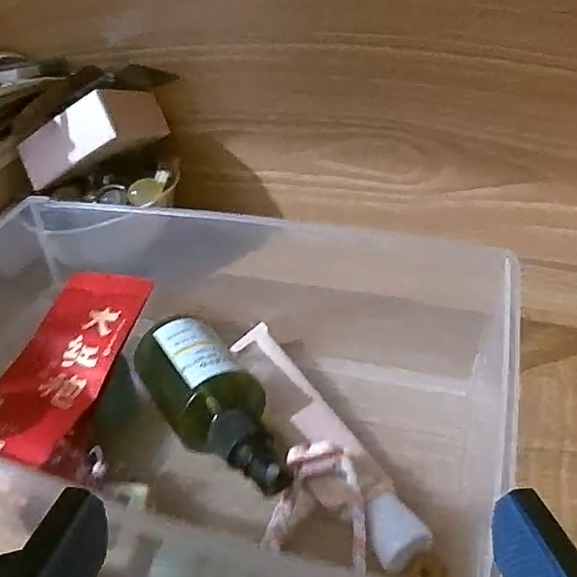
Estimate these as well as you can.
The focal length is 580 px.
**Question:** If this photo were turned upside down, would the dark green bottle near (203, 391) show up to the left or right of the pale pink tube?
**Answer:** right

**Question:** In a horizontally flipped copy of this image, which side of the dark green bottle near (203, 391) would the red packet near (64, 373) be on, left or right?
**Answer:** right

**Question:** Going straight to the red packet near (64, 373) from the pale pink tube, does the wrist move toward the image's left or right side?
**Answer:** left

